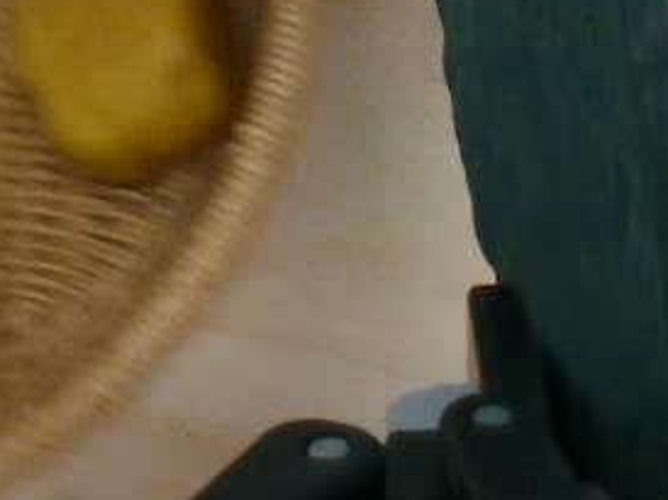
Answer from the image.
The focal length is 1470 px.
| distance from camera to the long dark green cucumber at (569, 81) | 178mm |
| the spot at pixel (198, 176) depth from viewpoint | 406mm |
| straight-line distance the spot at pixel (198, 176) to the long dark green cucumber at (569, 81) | 238mm |
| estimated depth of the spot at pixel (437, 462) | 152mm |
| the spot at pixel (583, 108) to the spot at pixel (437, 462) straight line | 50mm |
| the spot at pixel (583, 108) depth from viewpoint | 177mm |
